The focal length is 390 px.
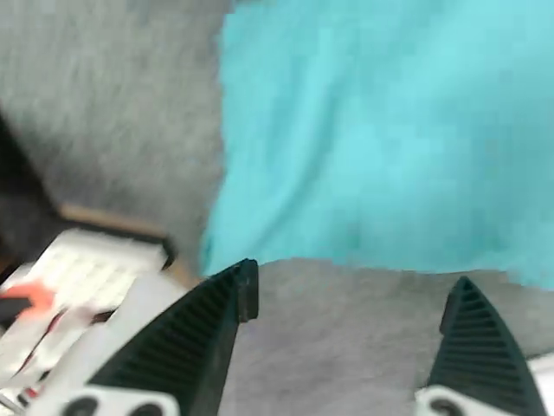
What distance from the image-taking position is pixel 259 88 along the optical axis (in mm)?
183

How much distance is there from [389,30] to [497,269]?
149mm

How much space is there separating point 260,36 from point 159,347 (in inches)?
5.35

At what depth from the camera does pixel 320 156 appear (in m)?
0.197

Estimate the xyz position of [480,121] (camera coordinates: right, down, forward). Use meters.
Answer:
(0.099, -0.039, 0.188)

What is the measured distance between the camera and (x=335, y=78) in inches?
7.09

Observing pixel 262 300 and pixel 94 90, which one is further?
pixel 262 300

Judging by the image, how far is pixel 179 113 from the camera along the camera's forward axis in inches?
7.42

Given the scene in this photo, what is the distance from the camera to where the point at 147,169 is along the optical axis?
20.2 centimetres

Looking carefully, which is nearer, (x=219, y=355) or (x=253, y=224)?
(x=219, y=355)

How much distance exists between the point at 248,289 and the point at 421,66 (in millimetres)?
128

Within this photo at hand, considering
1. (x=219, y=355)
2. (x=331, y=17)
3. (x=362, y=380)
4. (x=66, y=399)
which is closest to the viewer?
(x=66, y=399)

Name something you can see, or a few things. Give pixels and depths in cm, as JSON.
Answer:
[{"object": "grey table cover", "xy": [346, 346], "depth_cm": 25.6}]

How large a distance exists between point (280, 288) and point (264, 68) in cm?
12.5

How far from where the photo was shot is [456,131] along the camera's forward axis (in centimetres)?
19.0

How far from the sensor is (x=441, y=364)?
0.085 meters

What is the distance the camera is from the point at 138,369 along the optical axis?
8.2 cm

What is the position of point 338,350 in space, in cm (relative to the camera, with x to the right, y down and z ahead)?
(4.3, 9.6, 25.7)
